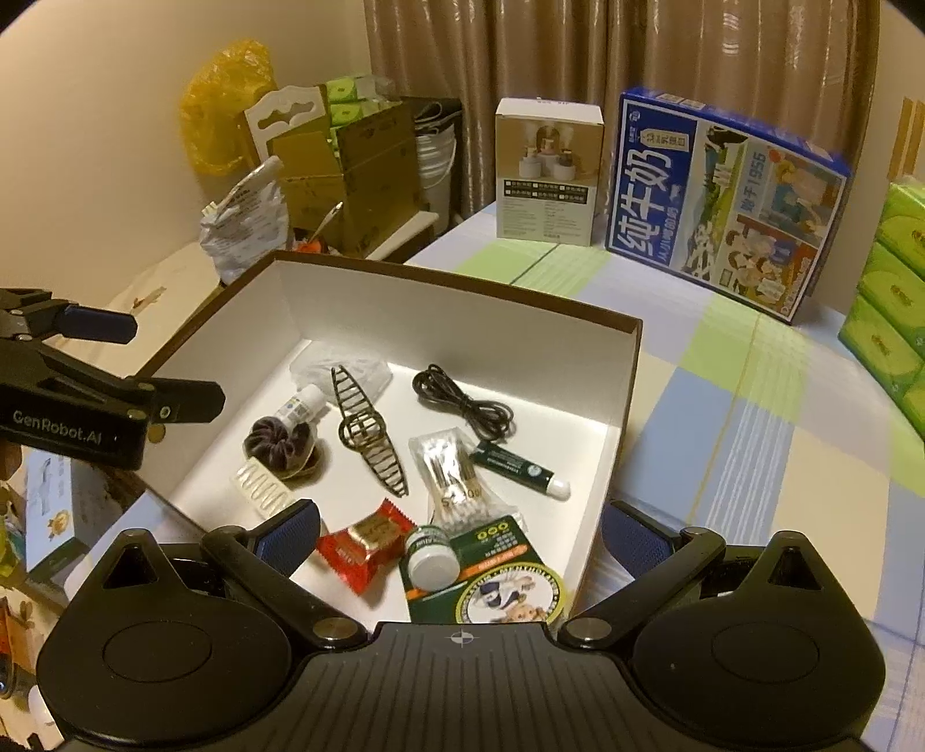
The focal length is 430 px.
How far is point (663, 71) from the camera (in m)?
0.929
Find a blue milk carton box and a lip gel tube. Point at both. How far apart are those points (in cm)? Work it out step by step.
Blue milk carton box: pixel (721, 199), depth ≈ 40.2 cm
Lip gel tube: pixel (489, 455), depth ≈ 34.3 cm
Gap across the image ≈ 39.8 cm
Depth gap = 40.2 - 34.3 = 5.9 cm
Distance = √(gap across the image² + depth gap²) = √(39.8² + 5.9²) = 40.2 cm
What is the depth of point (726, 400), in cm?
37.7
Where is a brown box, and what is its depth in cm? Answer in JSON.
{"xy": [377, 184], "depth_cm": 114.2}
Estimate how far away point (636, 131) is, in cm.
40.7
